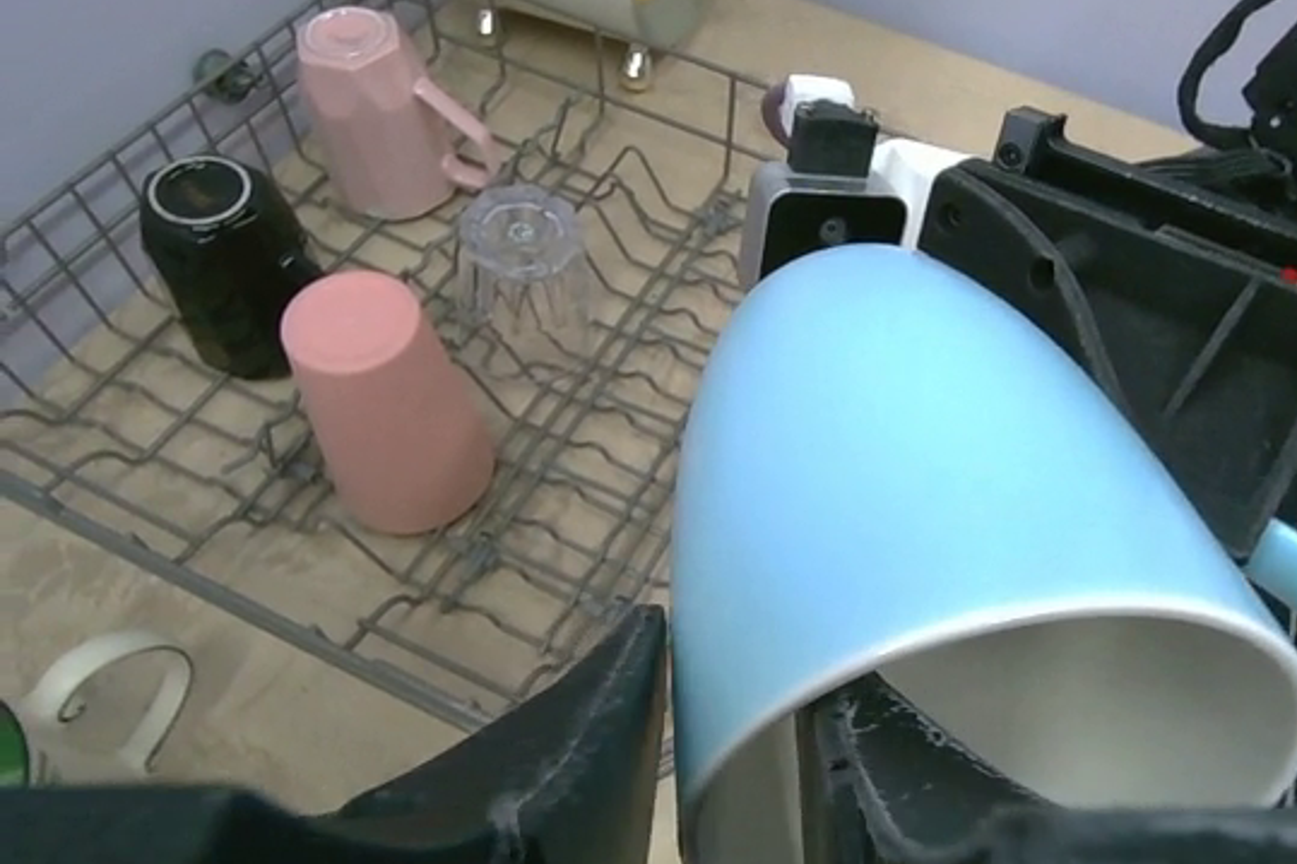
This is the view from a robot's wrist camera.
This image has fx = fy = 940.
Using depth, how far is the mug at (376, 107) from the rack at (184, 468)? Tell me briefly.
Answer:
23.8 centimetres
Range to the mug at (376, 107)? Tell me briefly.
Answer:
About 55.8 centimetres from the camera.
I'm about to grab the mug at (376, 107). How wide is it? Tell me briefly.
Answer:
Best guess: 8.4 centimetres.
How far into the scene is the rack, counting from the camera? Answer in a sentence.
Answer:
The depth is 52.0 centimetres.
